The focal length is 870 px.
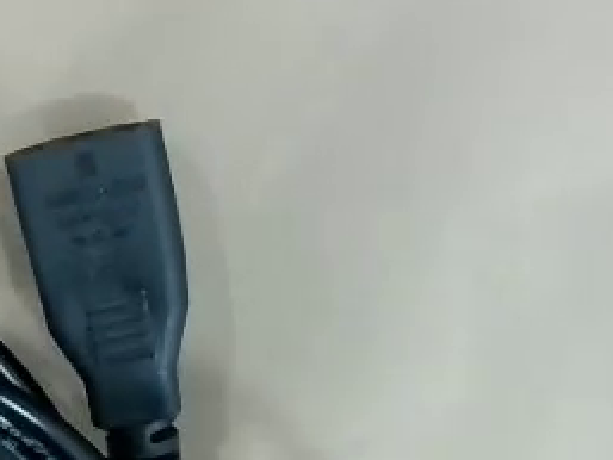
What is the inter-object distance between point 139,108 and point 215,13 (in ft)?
0.061

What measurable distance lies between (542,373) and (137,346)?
0.078m

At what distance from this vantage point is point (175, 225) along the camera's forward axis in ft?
0.397

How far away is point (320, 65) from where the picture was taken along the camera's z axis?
0.439 feet

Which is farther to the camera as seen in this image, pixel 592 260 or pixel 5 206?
pixel 592 260

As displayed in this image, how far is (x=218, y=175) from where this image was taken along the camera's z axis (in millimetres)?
134

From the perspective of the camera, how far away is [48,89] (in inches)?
4.92

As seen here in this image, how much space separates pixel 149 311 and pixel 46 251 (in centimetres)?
1.7

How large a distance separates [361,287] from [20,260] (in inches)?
2.20

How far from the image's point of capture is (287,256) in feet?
0.460

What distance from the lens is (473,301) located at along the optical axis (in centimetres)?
15.0

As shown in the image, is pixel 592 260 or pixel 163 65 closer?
pixel 163 65

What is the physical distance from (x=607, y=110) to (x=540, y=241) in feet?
0.086

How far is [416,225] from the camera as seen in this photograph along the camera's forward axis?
0.144 meters

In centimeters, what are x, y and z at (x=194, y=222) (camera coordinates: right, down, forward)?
(-1.7, -0.1, 13.5)

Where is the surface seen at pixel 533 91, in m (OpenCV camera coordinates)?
(0.039, -0.024, 0.143)

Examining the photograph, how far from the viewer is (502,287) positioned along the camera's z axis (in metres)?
0.151

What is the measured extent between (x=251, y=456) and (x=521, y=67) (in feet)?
0.267

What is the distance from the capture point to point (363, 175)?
0.140 metres

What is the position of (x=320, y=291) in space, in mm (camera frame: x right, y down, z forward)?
(2, 10, 143)
